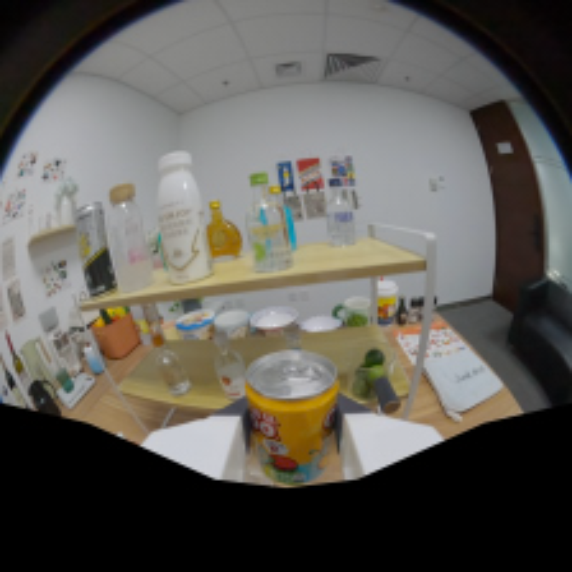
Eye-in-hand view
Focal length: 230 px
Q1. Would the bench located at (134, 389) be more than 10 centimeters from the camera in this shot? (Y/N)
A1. Y

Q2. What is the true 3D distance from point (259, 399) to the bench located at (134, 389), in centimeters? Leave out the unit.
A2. 35

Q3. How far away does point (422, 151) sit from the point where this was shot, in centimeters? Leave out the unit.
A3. 160

